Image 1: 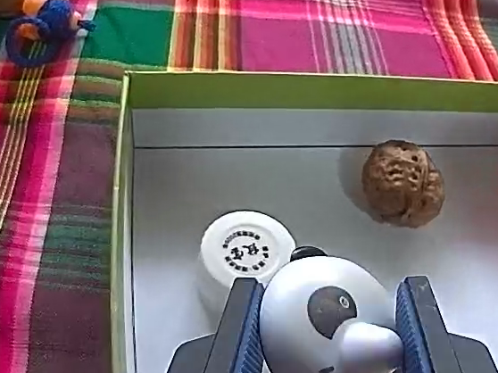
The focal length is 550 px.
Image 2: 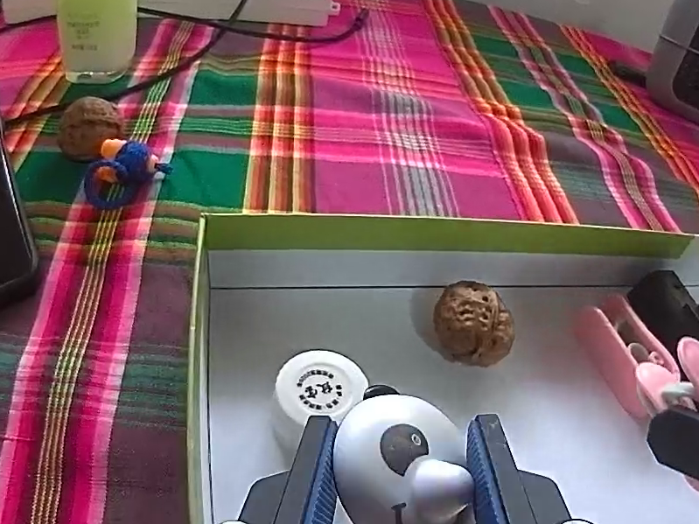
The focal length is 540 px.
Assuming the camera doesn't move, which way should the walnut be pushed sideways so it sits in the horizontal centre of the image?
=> Left.
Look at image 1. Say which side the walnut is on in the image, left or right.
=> Right.
